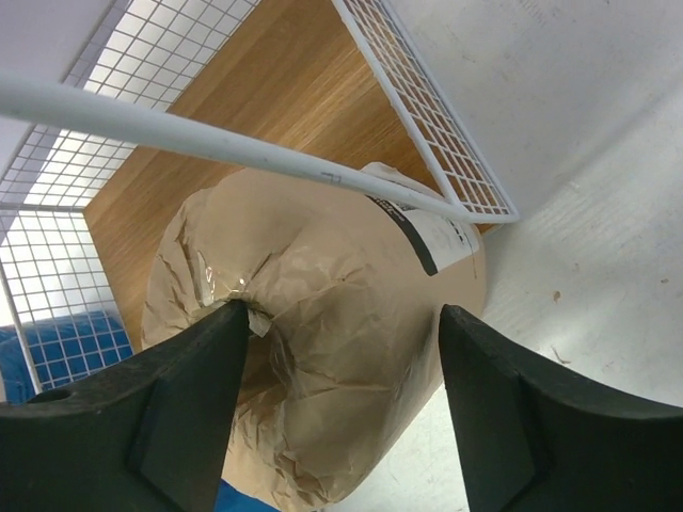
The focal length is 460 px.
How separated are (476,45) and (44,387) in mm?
338

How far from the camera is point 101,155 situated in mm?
389

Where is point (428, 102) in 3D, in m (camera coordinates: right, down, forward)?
(0.040, -0.070, 0.211)

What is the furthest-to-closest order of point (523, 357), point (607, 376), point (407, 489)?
1. point (407, 489)
2. point (607, 376)
3. point (523, 357)

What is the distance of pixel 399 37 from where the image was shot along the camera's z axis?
0.763 feet

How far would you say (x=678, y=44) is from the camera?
0.181 metres

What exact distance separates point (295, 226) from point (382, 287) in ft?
0.096

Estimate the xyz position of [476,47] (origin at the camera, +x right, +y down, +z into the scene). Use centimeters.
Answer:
(6.6, -10.2, 22.3)

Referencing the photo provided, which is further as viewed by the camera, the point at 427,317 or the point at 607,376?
the point at 607,376

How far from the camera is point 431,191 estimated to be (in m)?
0.218

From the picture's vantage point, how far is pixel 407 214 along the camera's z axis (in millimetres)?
148

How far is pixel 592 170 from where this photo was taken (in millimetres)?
200

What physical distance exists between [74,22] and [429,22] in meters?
0.295

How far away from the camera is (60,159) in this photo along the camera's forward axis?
1.395 feet

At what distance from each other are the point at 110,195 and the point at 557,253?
328 millimetres

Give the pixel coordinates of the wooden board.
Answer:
(266, 96)

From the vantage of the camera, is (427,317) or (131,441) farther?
(427,317)

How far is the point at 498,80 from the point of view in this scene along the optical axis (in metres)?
0.219
